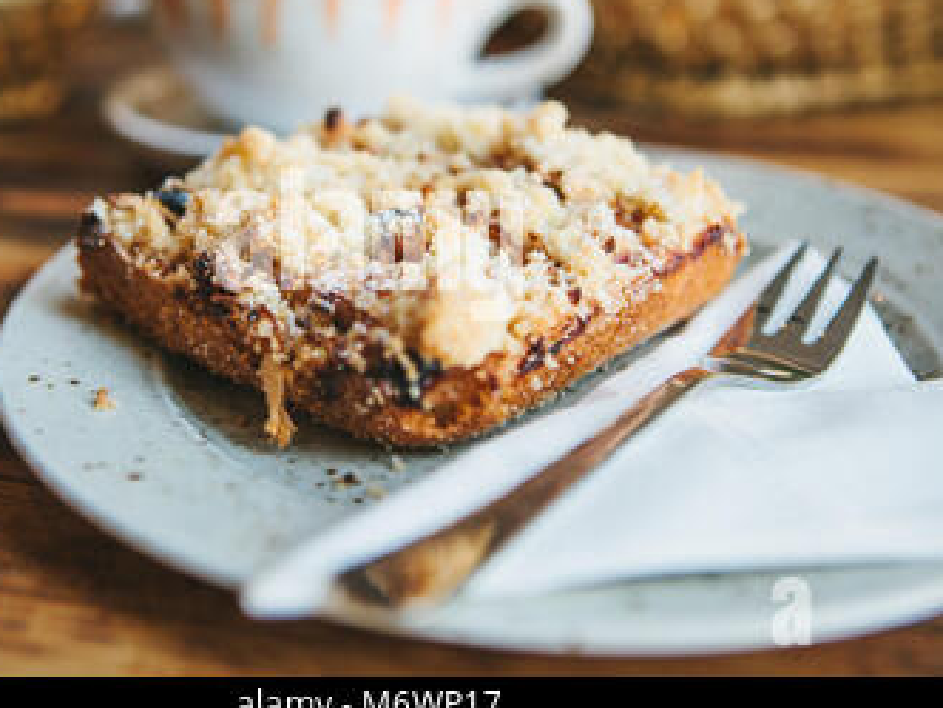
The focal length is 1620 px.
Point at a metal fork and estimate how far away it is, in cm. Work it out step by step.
Pixel: (532, 496)
Edge pixels: (356, 598), (873, 274)
Size in pixels = √((873 - 356)² + (598 - 274)²) = 610 px
Physical size ≈ 10.0 cm
Depth = focal length × physical size / size in pixels = 1620 × 10.0 / 610 = 26.6 cm
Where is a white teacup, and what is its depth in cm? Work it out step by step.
Pixel: (356, 15)
Edge pixels: (157, 9), (589, 21)
Size in pixels = √((589 - 157)² + (21 - 9)²) = 432 px
Physical size ≈ 11.9 cm
Depth = focal length × physical size / size in pixels = 1620 × 11.9 / 432 = 44.6 cm
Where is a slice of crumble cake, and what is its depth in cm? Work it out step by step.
Pixel: (413, 265)
Edge pixels: (83, 282), (742, 248)
Size in pixels = √((742 - 83)² + (282 - 248)²) = 660 px
Physical size ≈ 12.8 cm
Depth = focal length × physical size / size in pixels = 1620 × 12.8 / 660 = 31.4 cm
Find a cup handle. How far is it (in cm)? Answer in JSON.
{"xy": [546, 49], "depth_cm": 47.1}
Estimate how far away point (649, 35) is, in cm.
49.8
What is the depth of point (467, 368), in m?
0.288
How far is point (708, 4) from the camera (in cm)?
48.2
